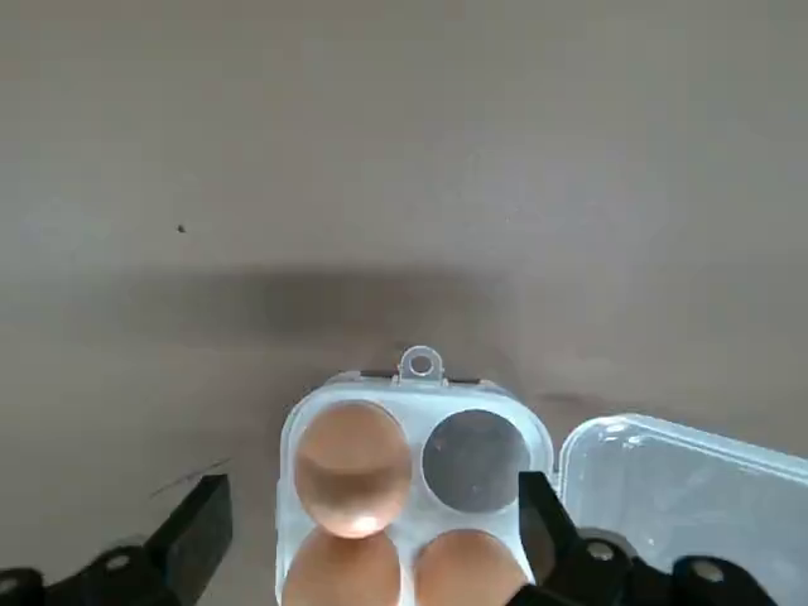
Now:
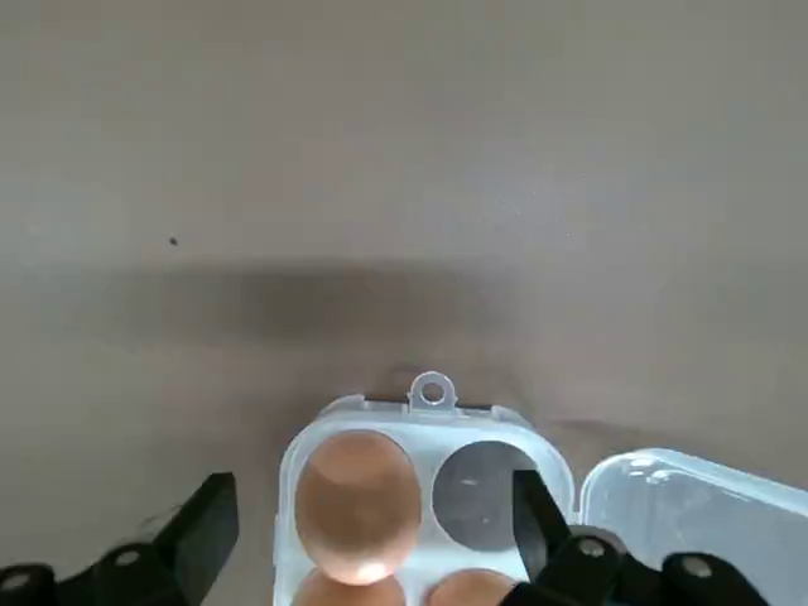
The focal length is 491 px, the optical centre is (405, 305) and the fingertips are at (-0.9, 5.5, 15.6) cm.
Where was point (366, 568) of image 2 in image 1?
[360, 521]
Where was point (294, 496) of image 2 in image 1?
[294, 463]
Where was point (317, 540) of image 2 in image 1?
[315, 501]
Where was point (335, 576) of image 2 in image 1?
[332, 530]
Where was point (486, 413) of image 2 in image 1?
[472, 385]
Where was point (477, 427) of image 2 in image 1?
[464, 396]
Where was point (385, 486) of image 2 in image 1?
[377, 452]
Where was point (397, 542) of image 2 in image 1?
[388, 502]
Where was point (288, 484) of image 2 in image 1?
[288, 451]
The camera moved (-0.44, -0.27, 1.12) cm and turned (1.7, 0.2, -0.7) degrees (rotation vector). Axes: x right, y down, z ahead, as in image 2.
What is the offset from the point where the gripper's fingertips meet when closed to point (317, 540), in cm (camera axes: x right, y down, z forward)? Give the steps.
In image 1: (315, 501)
Lens distortion: small
With the camera's turn undone = (315, 501) rotated by (-1.7, -0.2, 0.7) degrees = (310, 517)
Parallax in y = 517 - 540 = -23 px
Pixels from centre = 517 - 305 = 212 px
Depth = (focal length * move down - pixels from centre * move ahead) / parallax = (491 * (-0.27) - 212 * 1.12) / (-23) = (-132.57 - 237.44) / (-23) = -370.01 / (-23) = 16.1 cm
Right of the camera = (x - centre x) * depth / focal length = (317 - 405) * 16.1 / 491 = -2.9 cm
Down from the camera = (y - centre y) * depth / focal length = (540 - 305) * 16.1 / 491 = 7.7 cm
From the fingertips = (right, down, depth) - fingertips = (-2.9, 7.7, 16.1) - (-0.9, 5.5, 15.6) = (-2.0, 2.2, 0.5) cm
Would the fingertips close on that exact spot? no
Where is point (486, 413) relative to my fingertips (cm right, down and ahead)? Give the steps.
In image 1: (472, 385)
Lens distortion: small
With the camera's turn undone = (472, 385) rotated by (-1.7, -0.2, 0.7) degrees = (470, 401)
Parallax in x = 470 - 486 = -16 px
Pixels from centre = 470 - 405 = 65 px
Depth = (focal length * move right - pixels from centre * move ahead) / parallax = (491 * (-0.44) - 65 * 1.12) / (-16) = (-216.04 - 72.8) / (-16) = -288.84 / (-16) = 18.1 cm
Right of the camera = (x - centre x) * depth / focal length = (486 - 405) * 18.1 / 491 = 3.0 cm
Down from the camera = (y - centre y) * depth / focal length = (413 - 305) * 18.1 / 491 = 4.0 cm
From the fingertips = (right, down, depth) - fingertips = (3.0, 4.0, 18.1) - (-0.9, 5.5, 15.6) = (3.9, -1.5, 2.5) cm
Would the fingertips close on that exact spot? no
